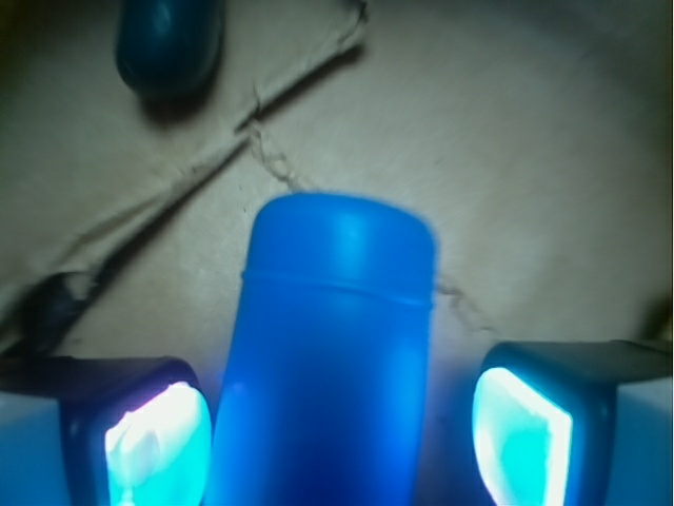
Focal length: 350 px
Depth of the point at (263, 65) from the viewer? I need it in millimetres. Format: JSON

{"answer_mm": 87}

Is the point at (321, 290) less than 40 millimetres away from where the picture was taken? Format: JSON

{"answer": false}

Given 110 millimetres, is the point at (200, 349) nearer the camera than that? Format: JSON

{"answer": true}

